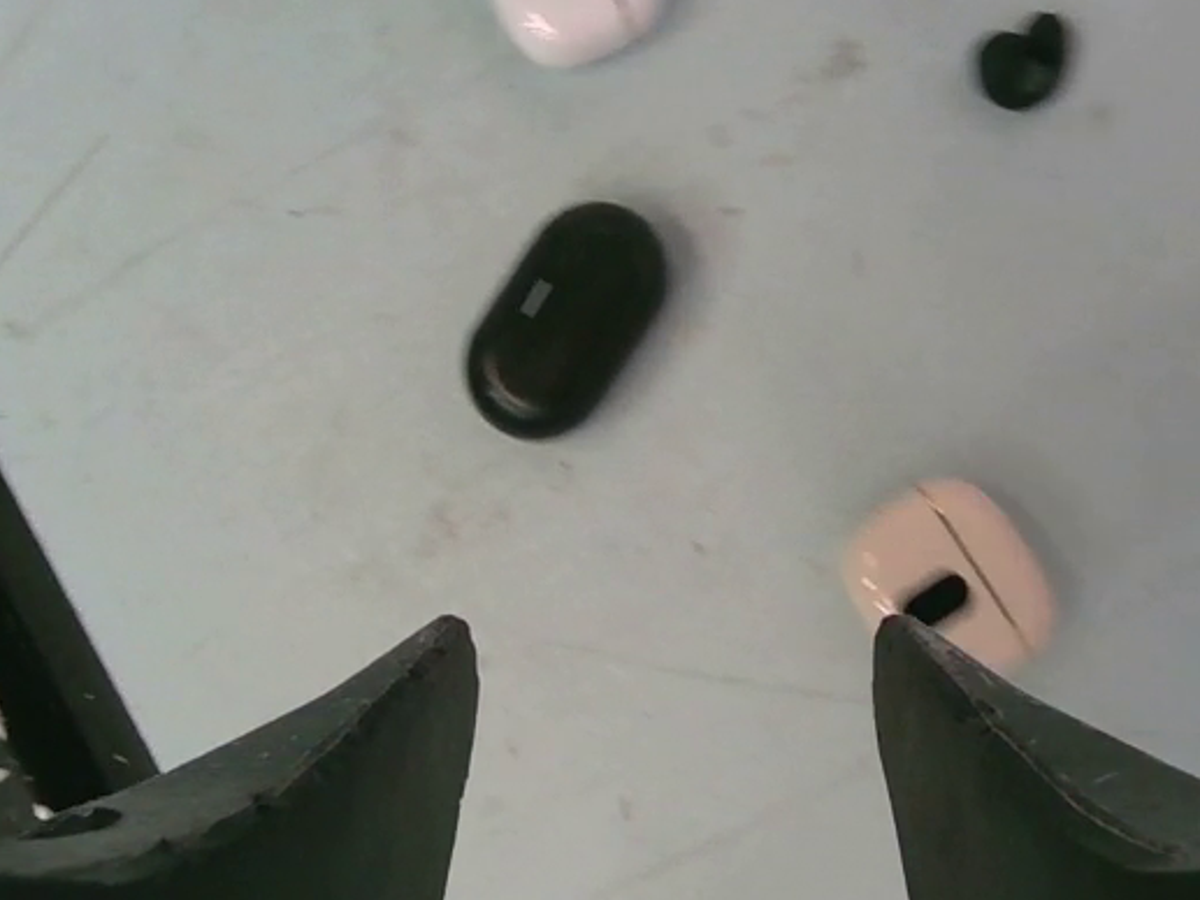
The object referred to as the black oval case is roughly 67 millimetres long.
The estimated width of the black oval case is 37 millimetres.
